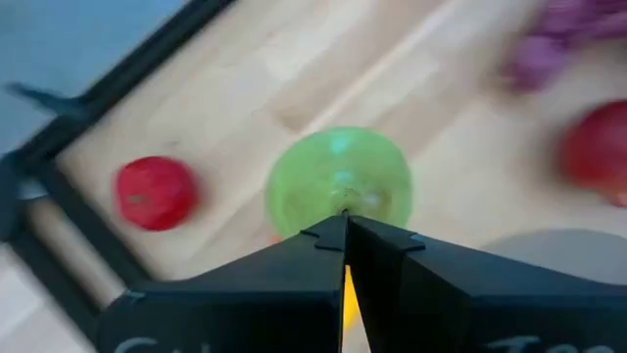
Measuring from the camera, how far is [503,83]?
0.314 metres

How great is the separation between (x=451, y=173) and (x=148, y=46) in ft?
1.049

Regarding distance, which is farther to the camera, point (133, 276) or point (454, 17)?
point (454, 17)

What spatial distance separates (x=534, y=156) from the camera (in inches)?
12.11

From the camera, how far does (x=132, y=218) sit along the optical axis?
0.824 ft

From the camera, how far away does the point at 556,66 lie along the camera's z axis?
27.2 centimetres

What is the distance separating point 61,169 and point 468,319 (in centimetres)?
37.9

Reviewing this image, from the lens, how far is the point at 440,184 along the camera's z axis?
306 millimetres

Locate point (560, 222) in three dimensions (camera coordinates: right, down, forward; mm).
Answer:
(236, 41, 302)

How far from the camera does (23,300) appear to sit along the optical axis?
291mm

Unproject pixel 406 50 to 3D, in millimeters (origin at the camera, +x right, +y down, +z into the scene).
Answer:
(91, -130, 317)

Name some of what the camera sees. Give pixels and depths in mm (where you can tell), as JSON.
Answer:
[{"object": "green pear", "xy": [337, 186]}, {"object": "red apple", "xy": [155, 192], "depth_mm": 251}]

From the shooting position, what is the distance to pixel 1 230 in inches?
11.05

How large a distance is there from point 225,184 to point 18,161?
0.189 m

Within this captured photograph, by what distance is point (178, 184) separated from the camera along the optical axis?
0.263 m

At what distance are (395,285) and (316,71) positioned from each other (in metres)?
0.280
